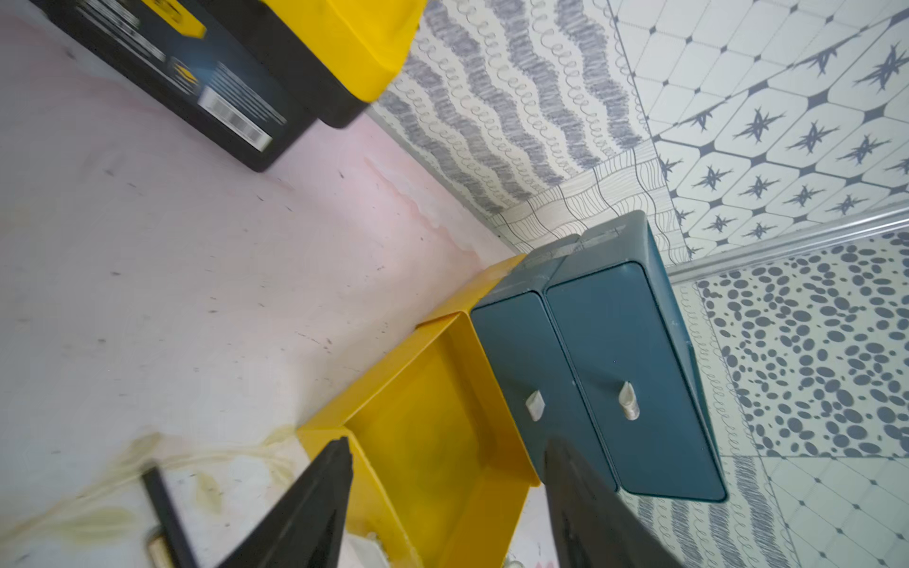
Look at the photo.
(1) What's the approach distance from the fingertips to the white barcode sticker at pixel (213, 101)?
Solution: Estimated 17 cm.
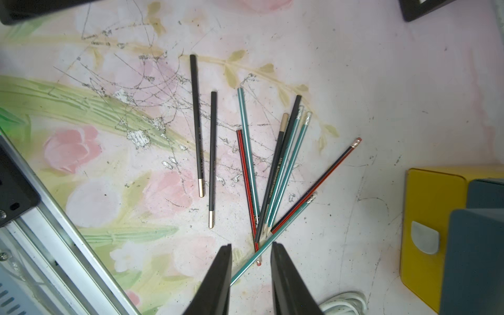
(2) What's the approach distance from the fingertips to the teal pencil at pixel (275, 207)?
Solution: Estimated 14 cm.
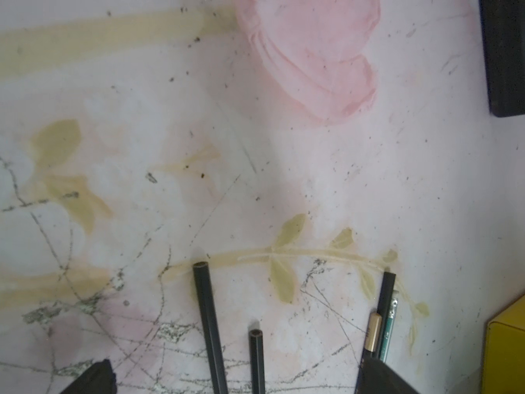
(3) What's the approach distance from the fingertips to the teal pencil at pixel (394, 296)?
Solution: Estimated 10 cm.
